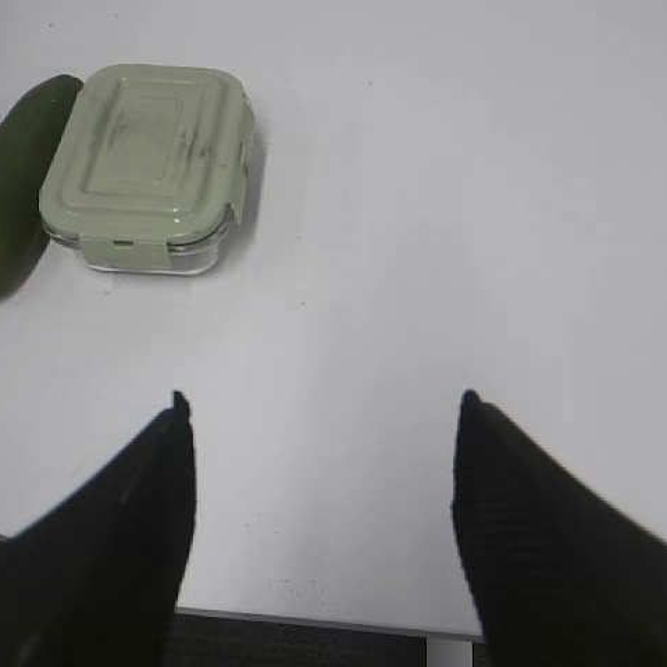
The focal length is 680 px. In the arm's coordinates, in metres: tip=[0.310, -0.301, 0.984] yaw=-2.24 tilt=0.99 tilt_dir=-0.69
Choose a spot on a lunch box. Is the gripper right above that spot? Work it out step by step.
Lunch box: at (147, 159)
Spot straight below the gripper: (301, 628)
Offset right in the picture: about -0.088 m
Offset up in the picture: about 0.234 m
Picture right, in the arm's axes = (cos(yaw), sin(yaw)) = (cos(-2.24), sin(-2.24)) = (-0.620, -0.784)
Picture up, in the arm's axes = (-sin(yaw), cos(yaw)) = (0.784, -0.620)
Move = offset right * picture right + offset up * picture up = -0.088 * (-0.620, -0.784) + 0.234 * (0.784, -0.620) = (0.238, -0.076) m
Target = tip + move = (0.310, -0.301) + (0.238, -0.076) = (0.548, -0.377) m
Distance to move = sqrt(0.238^2 + (-0.076)^2) = 0.250 m
Lined up (within 0.02 m)? 0.250 >= 0.02, so no
